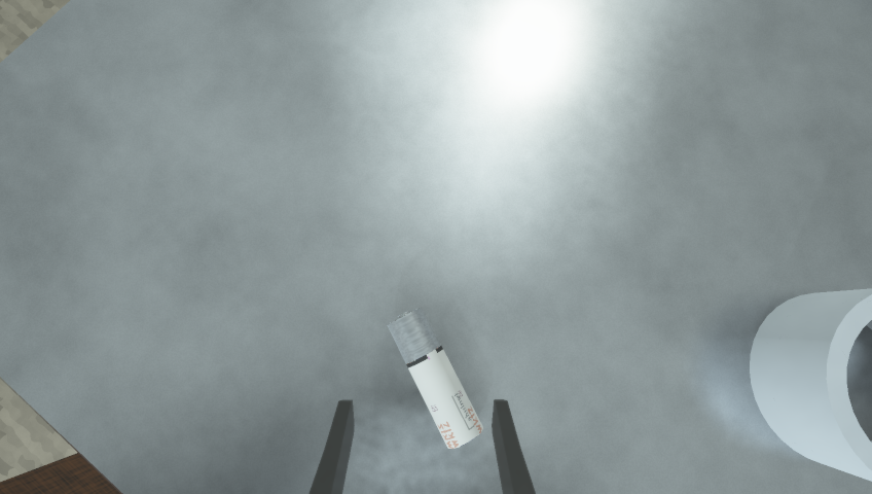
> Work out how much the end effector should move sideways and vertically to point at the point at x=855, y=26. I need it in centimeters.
28.1 cm to the right, then 11.2 cm up
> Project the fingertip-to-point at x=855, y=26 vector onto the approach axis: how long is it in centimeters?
21.7 cm
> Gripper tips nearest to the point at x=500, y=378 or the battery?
the battery
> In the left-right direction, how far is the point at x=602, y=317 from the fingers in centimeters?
10.0 cm to the right
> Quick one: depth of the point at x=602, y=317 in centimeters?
25.0 cm
